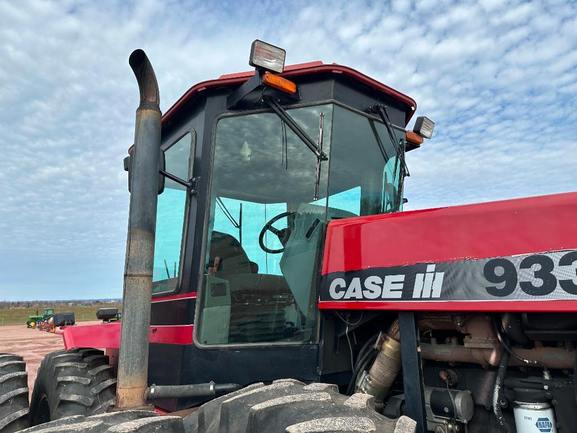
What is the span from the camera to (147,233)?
247 centimetres

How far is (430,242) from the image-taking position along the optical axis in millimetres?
2072

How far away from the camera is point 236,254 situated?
2775 millimetres

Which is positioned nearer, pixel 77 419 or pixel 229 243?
pixel 77 419

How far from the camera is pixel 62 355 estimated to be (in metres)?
3.61

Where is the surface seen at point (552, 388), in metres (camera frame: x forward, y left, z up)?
(1.86, -1.10, -0.72)

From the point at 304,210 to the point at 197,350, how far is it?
105cm

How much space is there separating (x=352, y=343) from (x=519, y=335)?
0.93 meters

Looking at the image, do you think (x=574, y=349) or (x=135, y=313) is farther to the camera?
(x=135, y=313)

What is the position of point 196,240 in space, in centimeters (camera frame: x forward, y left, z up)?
(284, 58, -15)

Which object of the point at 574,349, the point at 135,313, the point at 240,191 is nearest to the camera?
the point at 574,349

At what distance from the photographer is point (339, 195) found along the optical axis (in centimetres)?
280

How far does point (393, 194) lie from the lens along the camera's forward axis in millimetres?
3268

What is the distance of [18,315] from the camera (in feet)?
117

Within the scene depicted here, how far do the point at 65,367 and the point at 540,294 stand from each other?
3085mm

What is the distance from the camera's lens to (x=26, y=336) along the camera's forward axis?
18.5 metres

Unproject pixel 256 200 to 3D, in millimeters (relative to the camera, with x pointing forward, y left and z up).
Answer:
(2803, 198, 99)

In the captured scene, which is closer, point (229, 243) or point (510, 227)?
point (510, 227)

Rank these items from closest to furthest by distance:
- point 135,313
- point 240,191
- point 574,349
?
point 574,349
point 135,313
point 240,191

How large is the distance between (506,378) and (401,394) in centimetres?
56

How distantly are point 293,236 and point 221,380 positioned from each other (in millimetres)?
941

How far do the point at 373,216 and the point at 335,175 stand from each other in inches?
19.3

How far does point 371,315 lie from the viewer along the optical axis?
236cm
